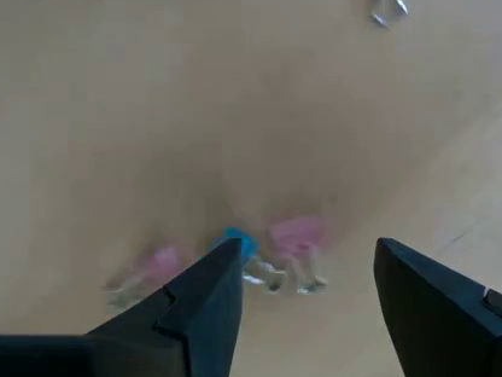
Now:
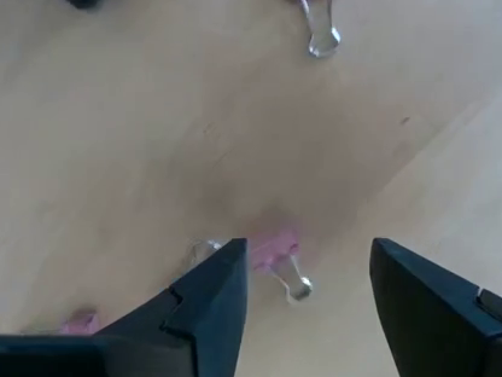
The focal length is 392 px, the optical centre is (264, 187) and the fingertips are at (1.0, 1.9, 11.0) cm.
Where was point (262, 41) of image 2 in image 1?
[331, 10]
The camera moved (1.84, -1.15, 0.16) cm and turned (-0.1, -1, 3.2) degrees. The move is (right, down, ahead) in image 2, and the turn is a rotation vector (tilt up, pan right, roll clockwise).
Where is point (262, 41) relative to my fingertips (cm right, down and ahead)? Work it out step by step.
In image 1: (331, 10)
Lens distortion: small
Corrected for the turn = (331, 10) rotated by (0.1, 1, -3.2) degrees = (328, 5)
Disparity in x = 328 - 262 = 66 px
Pixels from centre = 328 - 264 = 64 px
Depth = (focal length · move right - pixels from centre · move ahead) / disparity = (392 · 1.84 - 64 · 0.16) / 66 = (721.28 - 10.24) / 66 = 711.04 / 66 = 10.8 cm
Right of the camera = (x - centre x) · depth / focal length = (262 - 264) · 10.8 / 392 = -0.1 cm
Down from the camera = (y - centre y) · depth / focal length = (41 - 187) · 10.8 / 392 = -4.0 cm
Offset = (right, down, depth) - fingertips = (-0.1, -4.0, 10.8) - (1.0, 1.9, 11.0) = (-1.1, -5.9, -0.2) cm
Between the fingers? no
